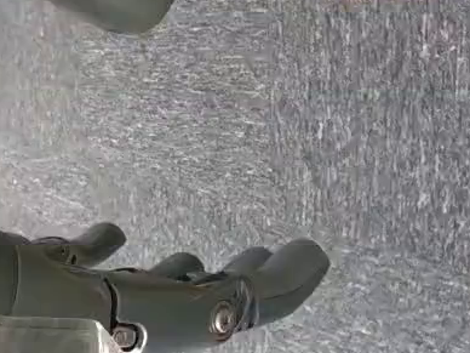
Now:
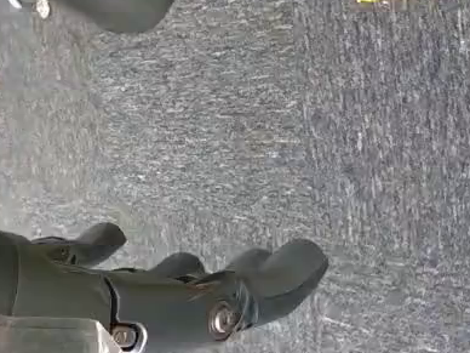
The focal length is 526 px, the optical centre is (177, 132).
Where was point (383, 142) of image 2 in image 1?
[341, 134]
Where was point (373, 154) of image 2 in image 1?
[332, 145]
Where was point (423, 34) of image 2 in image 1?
[389, 34]
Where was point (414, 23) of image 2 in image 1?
[382, 22]
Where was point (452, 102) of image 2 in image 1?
[408, 104]
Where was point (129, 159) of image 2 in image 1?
[104, 122]
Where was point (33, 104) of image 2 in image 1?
[15, 58]
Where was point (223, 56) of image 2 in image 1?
[199, 32]
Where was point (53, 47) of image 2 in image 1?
[38, 3]
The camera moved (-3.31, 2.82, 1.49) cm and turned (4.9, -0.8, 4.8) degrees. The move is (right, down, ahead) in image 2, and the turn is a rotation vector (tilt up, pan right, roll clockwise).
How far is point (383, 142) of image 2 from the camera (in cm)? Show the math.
Match in image 1: (341, 134)
Lens distortion: small
With the camera's turn undone = (341, 134) rotated by (-4.9, 0.8, -4.8) degrees = (351, 165)
Disparity in x = 351 - 383 = -32 px
Pixels from centre = 351 - 177 = 174 px
Depth = (focal length × move right - pixels from centre × move ahead) / disparity = (526 × (-3.31) - 174 × 1.49) / (-32) = (-1741.06 - 259.26) / (-32) = -2000.32 / (-32) = 62.5 cm
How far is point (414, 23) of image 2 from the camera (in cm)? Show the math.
Match in image 1: (382, 22)
Lens distortion: small
With the camera's turn undone = (382, 22) rotated by (-4.9, 0.8, -4.8) degrees = (379, 51)
Disparity in x = 379 - 414 = -35 px
Pixels from centre = 379 - 177 = 202 px
Depth = (focal length × move right - pixels from centre × move ahead) / disparity = (526 × (-3.31) - 202 × 1.49) / (-35) = (-1741.06 - 300.98) / (-35) = -2042.04 / (-35) = 58.3 cm
